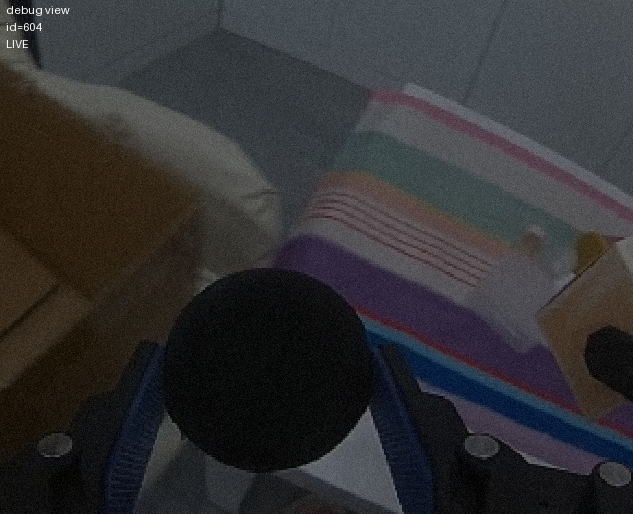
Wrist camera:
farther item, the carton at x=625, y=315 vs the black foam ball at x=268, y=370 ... The carton.
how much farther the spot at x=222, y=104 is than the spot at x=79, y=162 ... 103cm.
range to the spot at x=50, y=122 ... 24cm.
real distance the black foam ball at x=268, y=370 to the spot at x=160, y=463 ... 30cm.
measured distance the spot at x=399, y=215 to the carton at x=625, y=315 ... 35cm.
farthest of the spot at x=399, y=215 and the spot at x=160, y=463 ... The spot at x=399, y=215.
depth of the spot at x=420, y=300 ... 42cm.
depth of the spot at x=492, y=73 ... 122cm.
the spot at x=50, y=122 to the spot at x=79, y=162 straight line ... 3cm.
